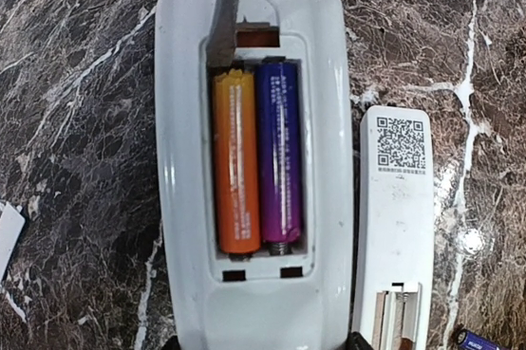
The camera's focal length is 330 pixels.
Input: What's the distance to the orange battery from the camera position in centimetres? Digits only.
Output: 7.2
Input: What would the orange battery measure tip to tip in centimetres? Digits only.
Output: 4.2
